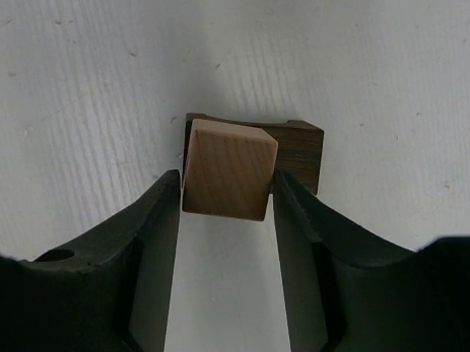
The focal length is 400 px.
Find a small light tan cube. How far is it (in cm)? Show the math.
Position in the image: (230, 156)
Edge pixels: (223, 215), (235, 125)
Size in the image = √((235 − 223)² + (215 − 125)²) = 91 px
Actual size ≈ 3.2 cm
Depth = focal length × actual size / size in the image = 400 × 3.2 / 91 = 14.1 cm
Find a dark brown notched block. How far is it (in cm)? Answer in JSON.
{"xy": [300, 140], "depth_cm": 17.2}
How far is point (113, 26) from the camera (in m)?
0.18
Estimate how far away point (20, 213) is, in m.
0.19
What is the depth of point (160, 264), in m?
0.10
